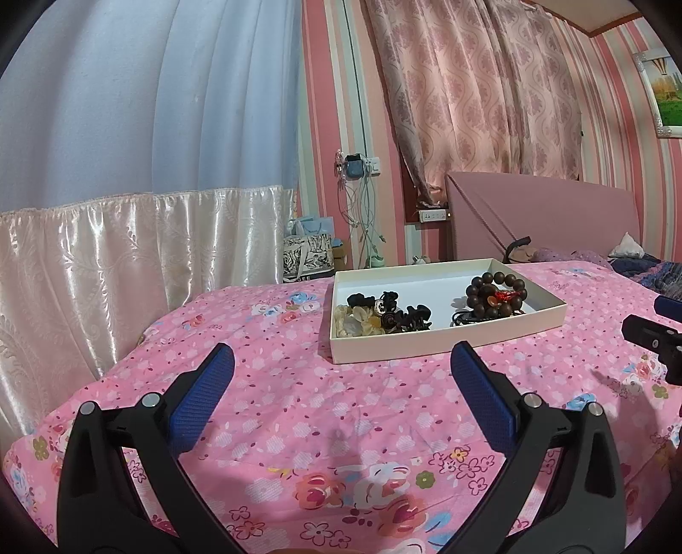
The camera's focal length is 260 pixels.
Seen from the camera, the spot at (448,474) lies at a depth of 13.1 centimetres.
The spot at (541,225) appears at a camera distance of 118.1 centimetres.
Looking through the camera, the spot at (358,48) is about 108.4 centimetres away.
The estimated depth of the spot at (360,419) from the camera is 20.1 centimetres.
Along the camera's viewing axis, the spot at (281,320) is 38.4 centimetres out.
